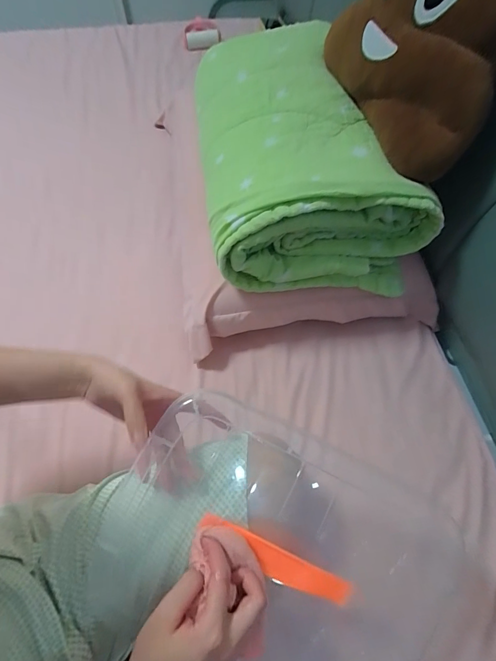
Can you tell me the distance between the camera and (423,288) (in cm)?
57.4

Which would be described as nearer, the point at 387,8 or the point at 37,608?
the point at 37,608

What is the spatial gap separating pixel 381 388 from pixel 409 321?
0.14 m

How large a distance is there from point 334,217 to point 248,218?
4.46 inches

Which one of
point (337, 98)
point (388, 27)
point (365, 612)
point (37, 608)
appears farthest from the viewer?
point (337, 98)

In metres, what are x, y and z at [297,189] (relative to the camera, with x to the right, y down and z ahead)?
(0.061, -0.174, 0.426)

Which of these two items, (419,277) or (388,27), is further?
(419,277)

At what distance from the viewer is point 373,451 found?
19.63 inches

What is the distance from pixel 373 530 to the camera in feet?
1.45

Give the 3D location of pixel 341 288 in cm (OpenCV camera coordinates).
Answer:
(14.5, -6.5, 53.3)

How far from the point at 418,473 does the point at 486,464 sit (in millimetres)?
108

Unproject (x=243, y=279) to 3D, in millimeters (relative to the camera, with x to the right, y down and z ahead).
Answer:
(-6, -75, 503)

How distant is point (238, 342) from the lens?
0.56 meters

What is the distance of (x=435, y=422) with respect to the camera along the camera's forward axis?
52.3cm

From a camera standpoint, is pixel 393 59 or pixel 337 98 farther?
pixel 337 98

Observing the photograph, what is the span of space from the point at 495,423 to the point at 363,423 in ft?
0.68

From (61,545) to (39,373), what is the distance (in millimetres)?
183

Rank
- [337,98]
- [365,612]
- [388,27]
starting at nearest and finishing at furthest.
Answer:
1. [365,612]
2. [388,27]
3. [337,98]

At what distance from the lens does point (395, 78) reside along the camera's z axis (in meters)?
0.42

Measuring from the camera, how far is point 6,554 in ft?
1.10

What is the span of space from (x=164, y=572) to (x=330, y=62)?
0.74 metres

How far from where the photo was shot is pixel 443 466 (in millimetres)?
487

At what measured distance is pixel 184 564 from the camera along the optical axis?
13.18 inches
